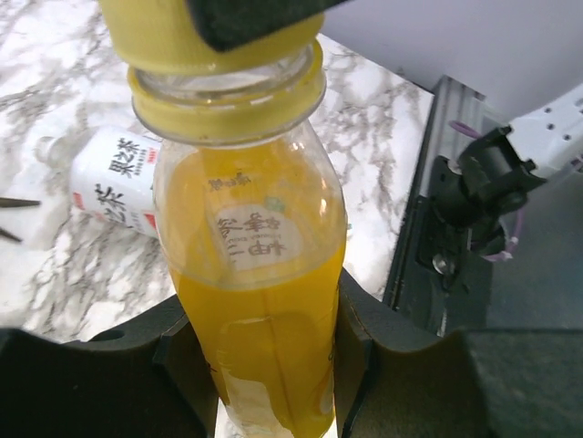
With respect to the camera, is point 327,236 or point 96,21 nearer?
point 327,236

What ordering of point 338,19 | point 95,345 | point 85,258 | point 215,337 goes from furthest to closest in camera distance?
point 338,19, point 85,258, point 215,337, point 95,345

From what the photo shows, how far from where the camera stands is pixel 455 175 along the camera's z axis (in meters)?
0.553

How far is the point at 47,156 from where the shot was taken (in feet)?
1.157

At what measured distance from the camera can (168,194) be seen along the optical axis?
74 millimetres

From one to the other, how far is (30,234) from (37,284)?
0.170 feet

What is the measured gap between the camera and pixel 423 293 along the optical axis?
44.9 centimetres

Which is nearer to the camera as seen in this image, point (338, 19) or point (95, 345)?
point (95, 345)

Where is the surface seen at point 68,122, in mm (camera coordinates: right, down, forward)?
(-262, -117, 410)

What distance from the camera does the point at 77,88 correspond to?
0.435 meters

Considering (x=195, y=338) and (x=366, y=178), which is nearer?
(x=195, y=338)

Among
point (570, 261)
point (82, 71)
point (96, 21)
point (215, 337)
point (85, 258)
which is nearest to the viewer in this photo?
point (215, 337)

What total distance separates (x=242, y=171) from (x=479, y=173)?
15.97 inches

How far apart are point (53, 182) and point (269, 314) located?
1.283 feet

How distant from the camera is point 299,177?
7.4 cm

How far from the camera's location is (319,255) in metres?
0.080

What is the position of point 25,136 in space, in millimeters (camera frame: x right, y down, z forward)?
(-296, -95, 387)

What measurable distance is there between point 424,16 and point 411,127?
0.196 m

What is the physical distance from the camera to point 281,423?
0.117m

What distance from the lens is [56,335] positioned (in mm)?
314

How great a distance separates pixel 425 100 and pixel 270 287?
0.649 m

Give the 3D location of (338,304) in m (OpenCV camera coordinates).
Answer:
(0.012, 0.022, 0.099)

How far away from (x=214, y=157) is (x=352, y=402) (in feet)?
0.194
